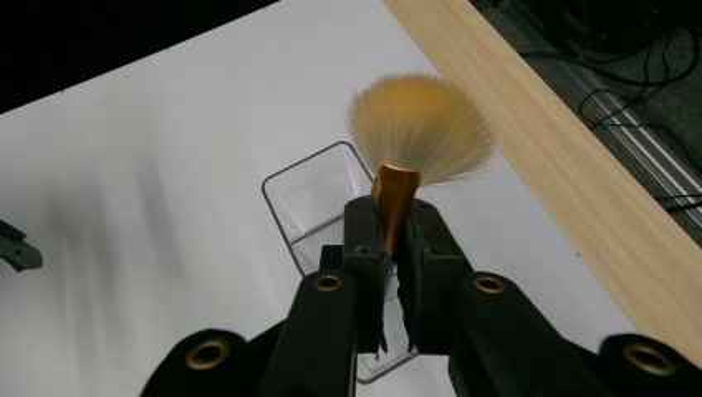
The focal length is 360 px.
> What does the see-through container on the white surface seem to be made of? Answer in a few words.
Clear plastic
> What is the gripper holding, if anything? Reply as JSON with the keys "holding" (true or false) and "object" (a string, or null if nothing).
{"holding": true, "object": "brush"}
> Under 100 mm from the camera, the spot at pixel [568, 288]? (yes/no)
No
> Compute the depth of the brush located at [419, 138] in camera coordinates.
82 mm
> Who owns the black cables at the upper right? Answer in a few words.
Can't tell from the photo
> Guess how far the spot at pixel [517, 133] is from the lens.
359 mm
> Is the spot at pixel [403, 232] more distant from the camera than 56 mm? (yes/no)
Yes
